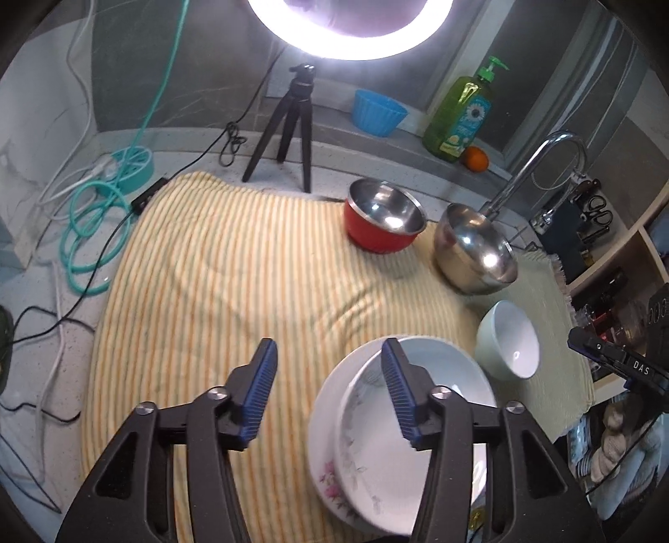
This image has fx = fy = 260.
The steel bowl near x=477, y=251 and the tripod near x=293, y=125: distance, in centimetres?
34.6 centimetres.
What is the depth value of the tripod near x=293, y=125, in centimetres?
34.6 centimetres.
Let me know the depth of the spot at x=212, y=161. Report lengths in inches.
15.3 inches.
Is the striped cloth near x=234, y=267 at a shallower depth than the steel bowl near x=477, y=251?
Yes.
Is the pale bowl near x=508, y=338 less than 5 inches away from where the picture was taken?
No.
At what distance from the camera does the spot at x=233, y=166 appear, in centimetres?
39.4 centimetres.
